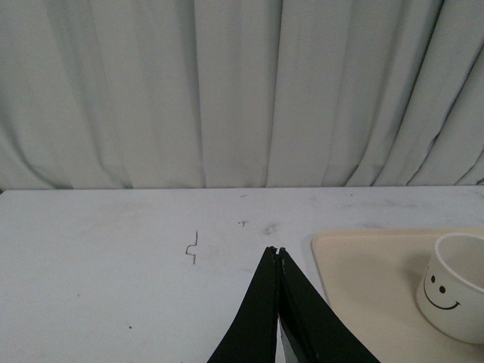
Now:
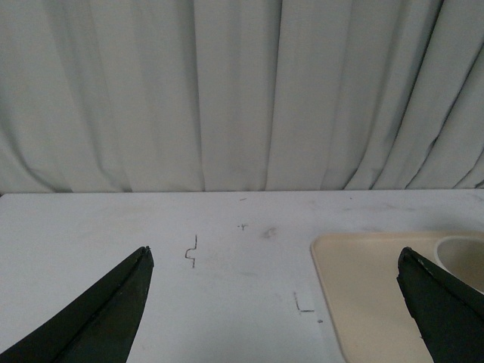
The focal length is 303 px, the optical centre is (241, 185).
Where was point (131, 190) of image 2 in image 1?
[132, 186]
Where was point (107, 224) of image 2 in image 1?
[108, 220]
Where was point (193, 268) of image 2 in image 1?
[193, 264]
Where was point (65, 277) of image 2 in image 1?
[66, 273]
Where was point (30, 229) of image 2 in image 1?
[31, 225]
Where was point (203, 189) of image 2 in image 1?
[204, 186]
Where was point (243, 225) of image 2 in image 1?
[244, 222]
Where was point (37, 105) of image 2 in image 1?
[37, 101]
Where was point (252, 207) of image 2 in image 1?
[252, 204]
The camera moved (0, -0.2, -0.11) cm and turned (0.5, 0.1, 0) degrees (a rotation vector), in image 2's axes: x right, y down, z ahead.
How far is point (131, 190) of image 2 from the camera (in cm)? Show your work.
Same point in image 1: (132, 186)
Lens distortion: small
With the camera's turn undone = (132, 186) rotated by (-0.5, -0.1, 0) degrees = (131, 189)
Shift in y = 189 - 190 = -1 px, too small to triangulate
Depth ≈ 59.9 cm
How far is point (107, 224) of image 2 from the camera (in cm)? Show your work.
Same point in image 1: (108, 220)
Lens distortion: small
With the camera's turn undone = (108, 220) rotated by (-0.5, -0.1, 0) degrees = (107, 223)
Shift in y = 223 - 224 = -1 px, too small to triangulate
Depth ≈ 51.8 cm
